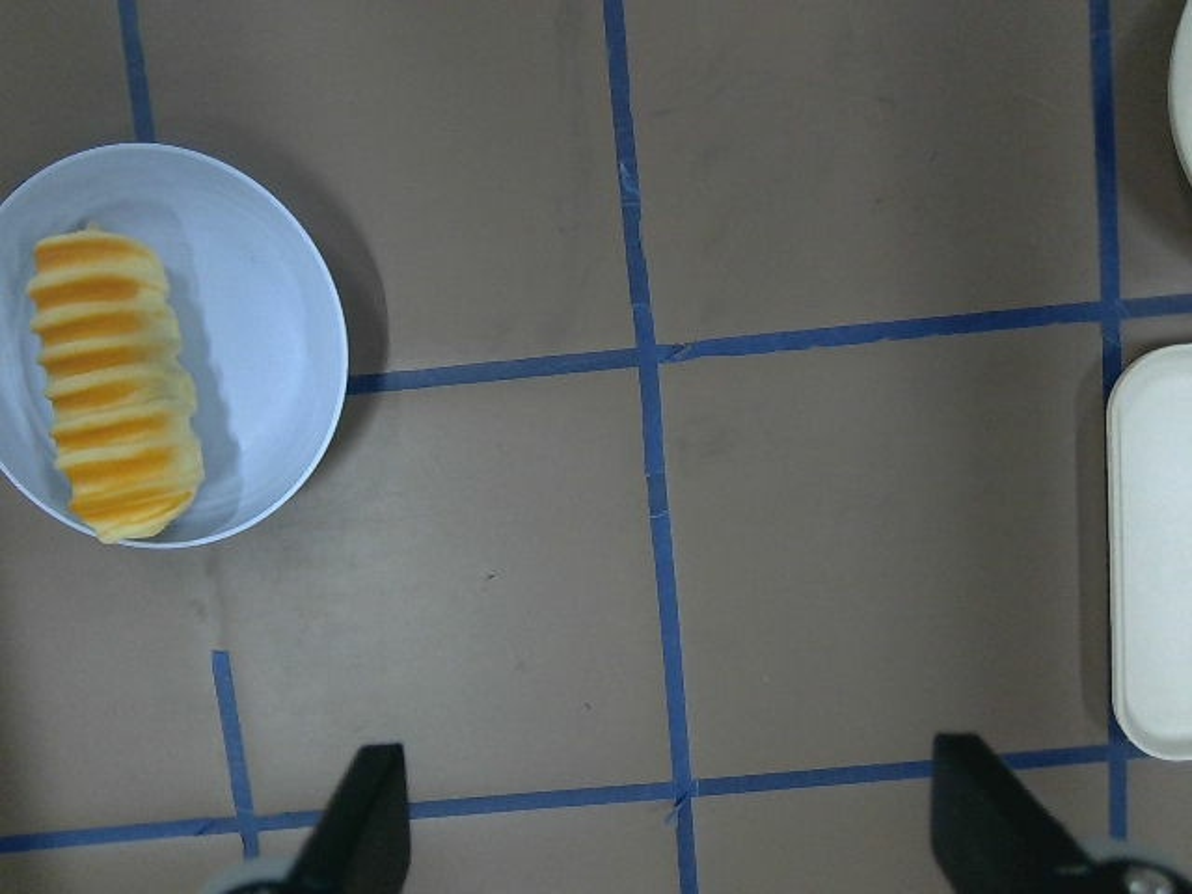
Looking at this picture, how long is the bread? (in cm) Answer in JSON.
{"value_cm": 15.2}
